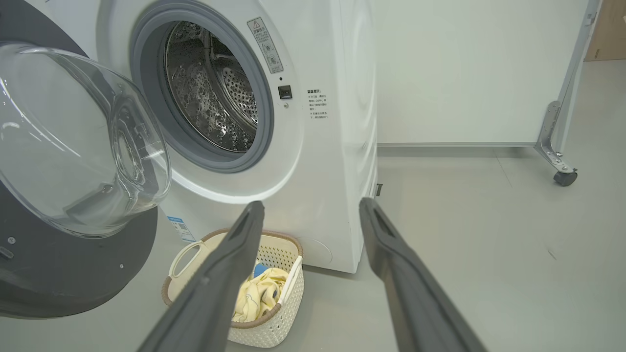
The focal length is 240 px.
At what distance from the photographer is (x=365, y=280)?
601mm

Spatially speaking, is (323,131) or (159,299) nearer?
(323,131)

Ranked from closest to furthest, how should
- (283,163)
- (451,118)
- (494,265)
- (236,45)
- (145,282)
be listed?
(236,45) < (283,163) < (494,265) < (145,282) < (451,118)

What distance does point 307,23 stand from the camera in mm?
322

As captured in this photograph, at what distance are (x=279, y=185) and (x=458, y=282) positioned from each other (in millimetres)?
471

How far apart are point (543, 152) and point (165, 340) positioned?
1.193m

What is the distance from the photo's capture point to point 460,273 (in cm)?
57.7

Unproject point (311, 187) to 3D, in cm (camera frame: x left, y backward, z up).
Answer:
(-0.1, -47.7, -2.4)

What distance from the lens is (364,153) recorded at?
22.88 inches

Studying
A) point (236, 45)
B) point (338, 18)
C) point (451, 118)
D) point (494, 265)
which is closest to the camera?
point (338, 18)

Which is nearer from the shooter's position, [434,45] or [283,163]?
[283,163]

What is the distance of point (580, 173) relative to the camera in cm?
79.6

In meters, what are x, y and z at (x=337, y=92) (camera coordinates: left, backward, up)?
(-0.040, -0.361, 0.122)

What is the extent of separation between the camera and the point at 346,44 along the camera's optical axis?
0.373 m

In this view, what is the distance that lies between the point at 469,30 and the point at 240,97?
2.512 feet

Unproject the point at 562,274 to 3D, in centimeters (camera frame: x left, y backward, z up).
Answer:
(-57.8, -52.6, -22.8)

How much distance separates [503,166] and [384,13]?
719 mm

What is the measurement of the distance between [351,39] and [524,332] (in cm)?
63.3

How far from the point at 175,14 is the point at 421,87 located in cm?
82.0

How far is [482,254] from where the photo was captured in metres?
0.610

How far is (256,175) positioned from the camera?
539 millimetres

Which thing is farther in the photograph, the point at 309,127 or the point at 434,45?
the point at 434,45

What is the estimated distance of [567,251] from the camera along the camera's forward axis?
570mm
